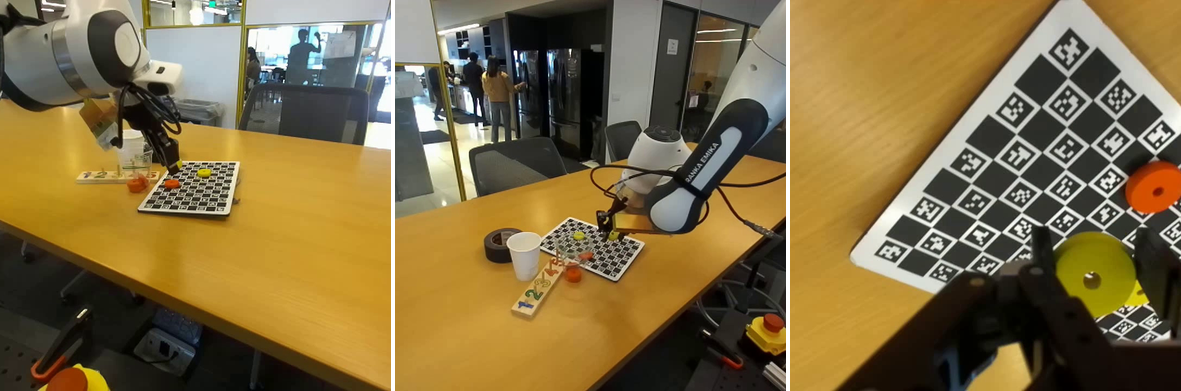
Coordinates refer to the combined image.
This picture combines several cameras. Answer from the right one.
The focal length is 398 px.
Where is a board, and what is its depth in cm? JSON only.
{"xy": [1010, 163], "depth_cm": 22.6}
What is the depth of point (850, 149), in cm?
21.9
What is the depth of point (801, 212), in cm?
24.2
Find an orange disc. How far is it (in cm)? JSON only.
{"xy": [1143, 192], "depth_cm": 24.6}
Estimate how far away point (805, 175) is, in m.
0.226
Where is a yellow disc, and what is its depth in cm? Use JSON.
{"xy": [1078, 277], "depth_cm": 15.9}
